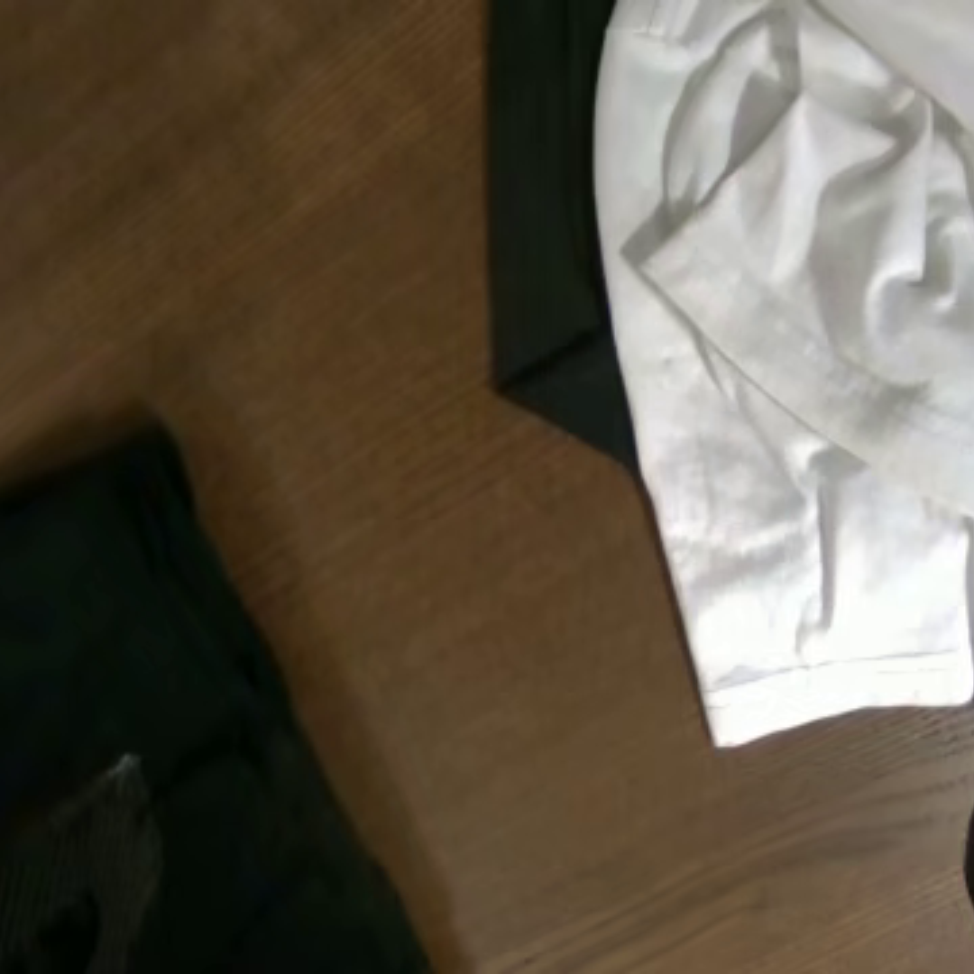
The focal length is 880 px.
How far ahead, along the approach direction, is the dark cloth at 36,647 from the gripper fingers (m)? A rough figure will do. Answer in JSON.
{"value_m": 0.18}
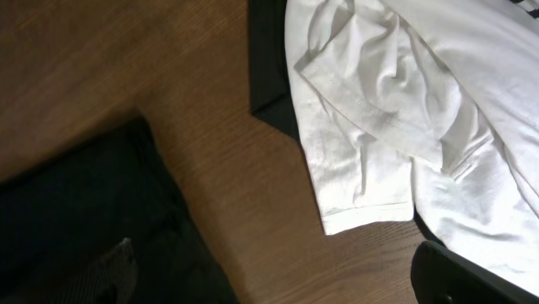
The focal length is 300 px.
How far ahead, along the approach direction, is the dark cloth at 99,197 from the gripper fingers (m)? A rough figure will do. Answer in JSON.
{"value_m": 0.18}
